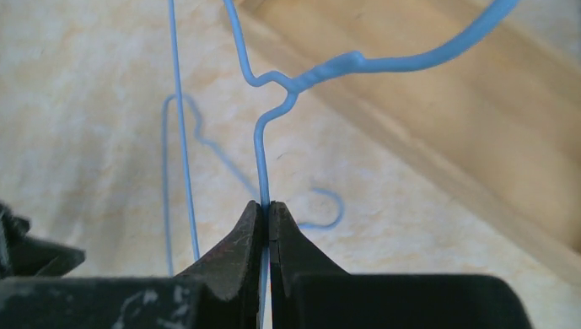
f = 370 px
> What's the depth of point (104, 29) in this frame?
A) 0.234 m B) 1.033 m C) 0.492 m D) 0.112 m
C) 0.492 m
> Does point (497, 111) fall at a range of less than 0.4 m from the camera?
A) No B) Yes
A) No
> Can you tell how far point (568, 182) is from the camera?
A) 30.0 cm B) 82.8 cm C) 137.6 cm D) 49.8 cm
D) 49.8 cm
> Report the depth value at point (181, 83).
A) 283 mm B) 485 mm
B) 485 mm
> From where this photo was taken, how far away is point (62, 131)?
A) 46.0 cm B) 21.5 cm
A) 46.0 cm
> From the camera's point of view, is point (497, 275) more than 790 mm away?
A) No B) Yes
A) No
